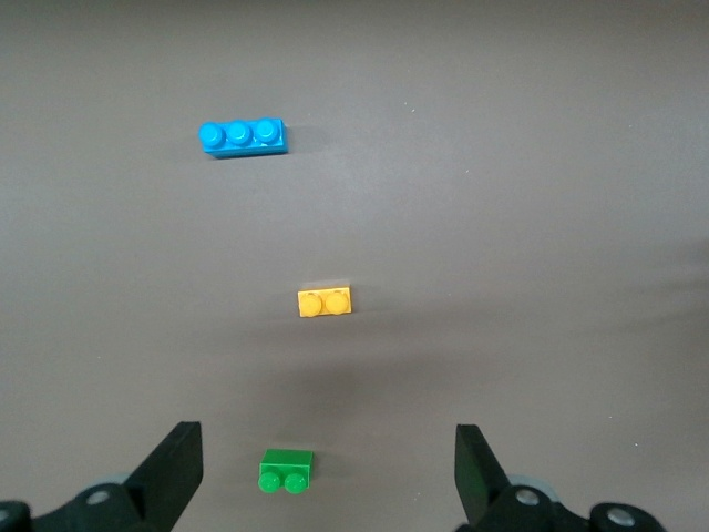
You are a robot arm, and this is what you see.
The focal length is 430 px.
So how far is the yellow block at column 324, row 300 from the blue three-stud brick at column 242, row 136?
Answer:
Approximately 211 mm
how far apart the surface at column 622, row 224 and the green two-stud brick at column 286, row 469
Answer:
Approximately 527 mm
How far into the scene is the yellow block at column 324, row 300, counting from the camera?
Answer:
Approximately 513 mm
